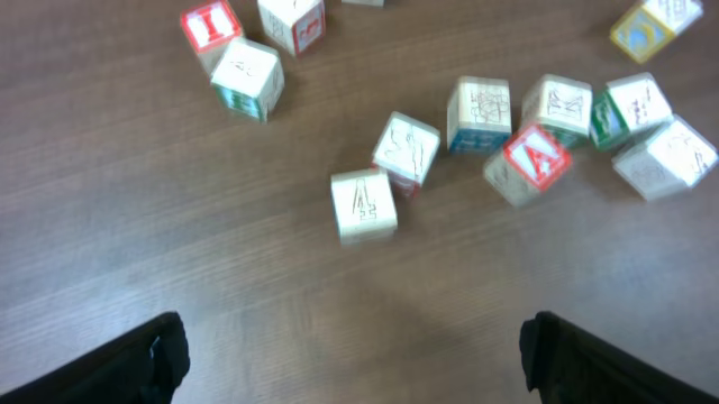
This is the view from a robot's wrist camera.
### Going by depth from the camera, is the spot at pixel <531, 27> the nearer one relative to the spot at pixel <558, 269>? Answer yes or no.
No.

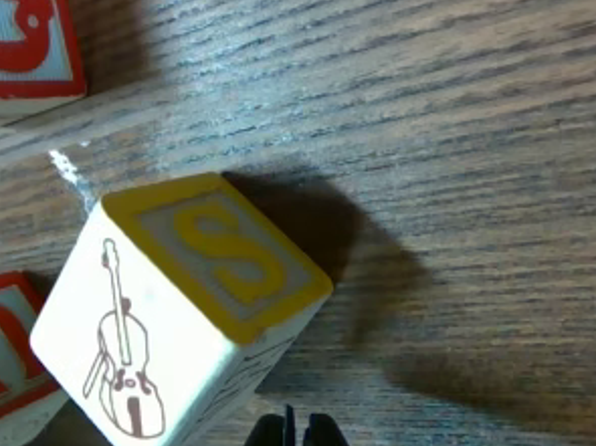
### Going by depth from the camera, is the spot at pixel <83, 136> the nearer one relative to the spot at pixel <582, 340>? Answer yes or no.
No.

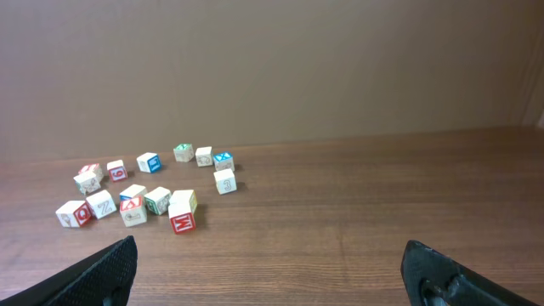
### Going by depth from the camera, is the spot at pixel <325, 200> the nearer one relative to the spot at pixel <218, 257>? Answer yes or no.
No.

